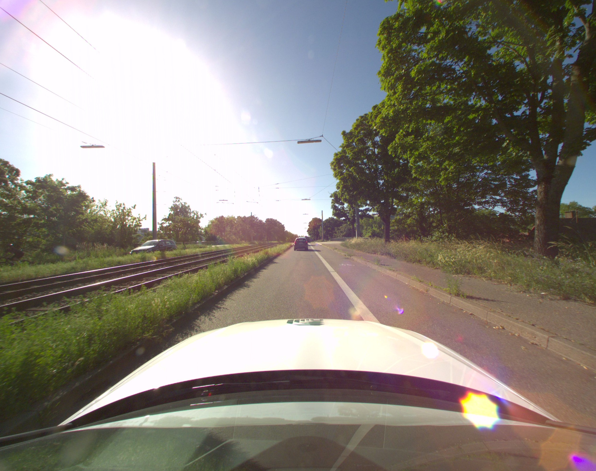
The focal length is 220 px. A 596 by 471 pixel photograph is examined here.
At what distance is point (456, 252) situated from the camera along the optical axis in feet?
28.6

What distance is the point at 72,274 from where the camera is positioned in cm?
946

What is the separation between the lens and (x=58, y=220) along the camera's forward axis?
649 inches

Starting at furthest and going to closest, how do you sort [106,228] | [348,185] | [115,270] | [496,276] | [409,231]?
[106,228]
[409,231]
[348,185]
[115,270]
[496,276]

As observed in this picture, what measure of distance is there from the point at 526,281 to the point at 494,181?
12153mm

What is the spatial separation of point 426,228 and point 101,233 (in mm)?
37517

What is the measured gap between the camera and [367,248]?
1820 cm

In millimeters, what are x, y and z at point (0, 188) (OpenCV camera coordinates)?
(-20393, -3039, 15075)

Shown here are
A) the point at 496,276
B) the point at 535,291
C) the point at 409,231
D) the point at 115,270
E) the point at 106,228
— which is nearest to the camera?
the point at 535,291

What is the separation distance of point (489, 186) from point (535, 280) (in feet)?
38.8

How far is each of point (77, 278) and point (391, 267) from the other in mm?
12691

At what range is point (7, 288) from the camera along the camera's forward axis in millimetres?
6836

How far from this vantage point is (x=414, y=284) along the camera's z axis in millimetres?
6793

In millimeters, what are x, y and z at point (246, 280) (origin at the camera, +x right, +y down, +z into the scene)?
(-2038, 1663, 8155)

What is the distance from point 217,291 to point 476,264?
8.05 m

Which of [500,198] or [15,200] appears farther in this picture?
[15,200]

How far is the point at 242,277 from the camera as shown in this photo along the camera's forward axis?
7.95 meters

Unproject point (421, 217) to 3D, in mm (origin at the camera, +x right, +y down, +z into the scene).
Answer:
(12507, -1734, 23428)

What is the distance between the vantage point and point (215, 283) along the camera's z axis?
5558 mm

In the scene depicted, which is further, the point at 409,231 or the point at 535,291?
the point at 409,231

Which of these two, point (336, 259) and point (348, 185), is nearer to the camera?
point (336, 259)

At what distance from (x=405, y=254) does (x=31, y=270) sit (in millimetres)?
16068

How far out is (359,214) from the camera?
27.4 m
